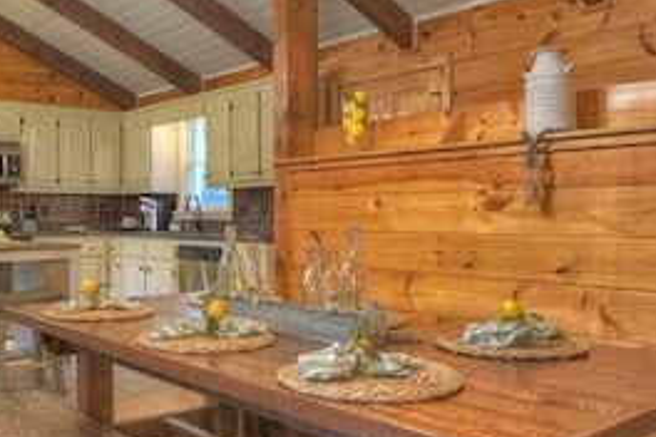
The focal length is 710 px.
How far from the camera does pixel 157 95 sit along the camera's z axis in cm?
667

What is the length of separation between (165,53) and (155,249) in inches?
66.1

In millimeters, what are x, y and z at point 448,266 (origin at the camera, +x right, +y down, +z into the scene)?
(471, 191, 2955)

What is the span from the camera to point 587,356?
162cm

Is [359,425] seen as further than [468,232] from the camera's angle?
No

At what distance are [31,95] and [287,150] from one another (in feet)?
12.5

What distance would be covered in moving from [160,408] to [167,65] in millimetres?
3347

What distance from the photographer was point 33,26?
617cm

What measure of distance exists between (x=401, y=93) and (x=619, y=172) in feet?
7.68

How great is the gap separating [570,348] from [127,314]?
119cm

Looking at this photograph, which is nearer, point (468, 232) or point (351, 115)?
point (468, 232)

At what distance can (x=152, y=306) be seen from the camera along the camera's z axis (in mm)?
2307

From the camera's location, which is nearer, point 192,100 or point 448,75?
point 448,75

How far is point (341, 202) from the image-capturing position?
3.50 metres

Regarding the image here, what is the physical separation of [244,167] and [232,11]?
1.22 m

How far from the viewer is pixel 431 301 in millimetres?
3019

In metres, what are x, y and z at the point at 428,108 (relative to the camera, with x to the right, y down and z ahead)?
(0.60, -0.69, 4.46)

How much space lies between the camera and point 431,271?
9.91 ft

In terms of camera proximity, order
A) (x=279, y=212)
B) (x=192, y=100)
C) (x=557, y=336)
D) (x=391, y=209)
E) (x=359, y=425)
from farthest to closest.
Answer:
(x=192, y=100) > (x=279, y=212) > (x=391, y=209) > (x=557, y=336) > (x=359, y=425)

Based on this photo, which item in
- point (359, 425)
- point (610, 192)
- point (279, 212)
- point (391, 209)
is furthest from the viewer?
point (279, 212)

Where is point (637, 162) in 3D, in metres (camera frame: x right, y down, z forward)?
(0.98, -0.18, 2.41)

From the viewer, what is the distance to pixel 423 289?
305 cm

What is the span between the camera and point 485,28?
4150 mm
